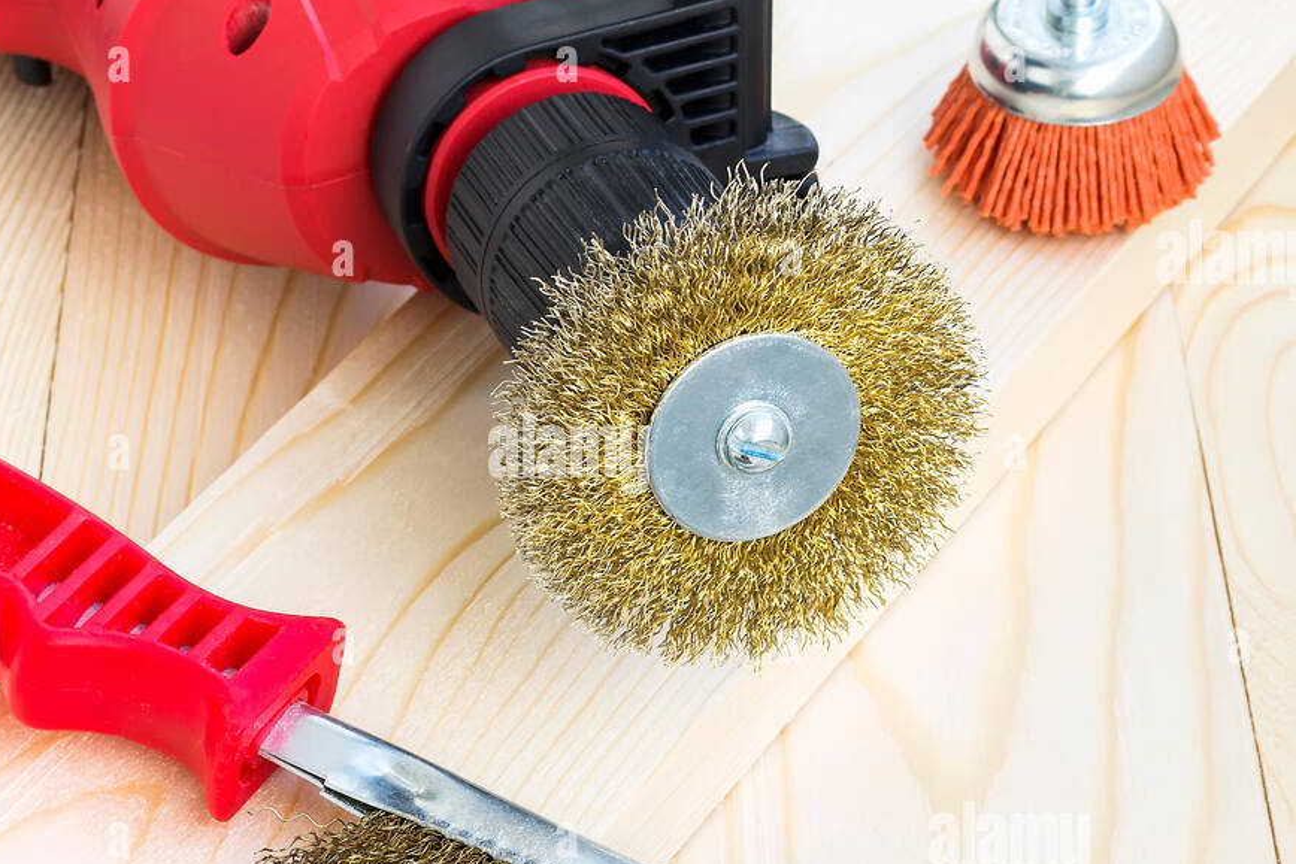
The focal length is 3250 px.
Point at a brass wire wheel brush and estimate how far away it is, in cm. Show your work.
Pixel: (738, 421)
Endpoints: (544, 582), (933, 263)
Apparent size = sqrt((933 - 544)^2 + (582 - 263)^2) = 503 px
True size ≈ 7.2 cm
Distance from the camera = focal length * true size / apparent size = 3250 * 7.2 / 503 = 46.5 cm
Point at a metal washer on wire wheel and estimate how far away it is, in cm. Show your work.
Pixel: (753, 437)
Endpoints: (663, 509), (841, 363)
Apparent size = sqrt((841 - 663)^2 + (509 - 363)^2) = 230 px
True size ≈ 3.2 cm
Distance from the camera = focal length * true size / apparent size = 3250 * 3.2 / 230 = 45.2 cm
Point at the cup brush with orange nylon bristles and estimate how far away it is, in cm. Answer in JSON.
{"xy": [1072, 94], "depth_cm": 54.3}
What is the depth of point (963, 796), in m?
0.505
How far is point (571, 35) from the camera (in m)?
0.506
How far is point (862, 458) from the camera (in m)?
0.472
